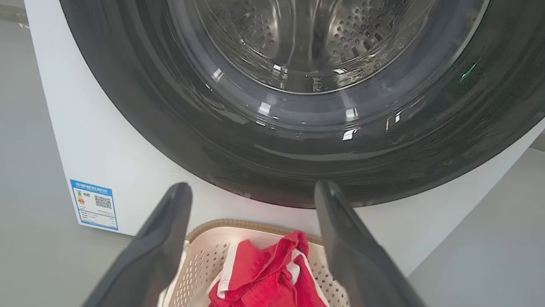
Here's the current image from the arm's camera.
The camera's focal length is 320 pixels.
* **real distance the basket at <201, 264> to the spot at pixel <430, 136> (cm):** 36
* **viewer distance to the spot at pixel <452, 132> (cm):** 38
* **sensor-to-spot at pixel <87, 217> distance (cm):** 51
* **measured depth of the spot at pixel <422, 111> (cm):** 39
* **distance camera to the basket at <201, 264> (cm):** 47
